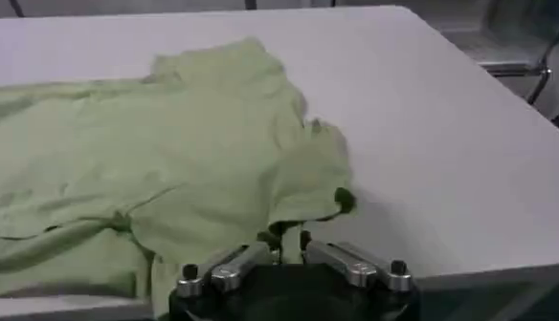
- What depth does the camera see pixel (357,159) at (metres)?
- 0.326 metres
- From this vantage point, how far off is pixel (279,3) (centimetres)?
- 179.6 centimetres
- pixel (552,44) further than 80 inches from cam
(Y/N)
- N
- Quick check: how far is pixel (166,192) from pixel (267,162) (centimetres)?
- 9.9 centimetres
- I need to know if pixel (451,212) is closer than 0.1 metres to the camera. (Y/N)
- N
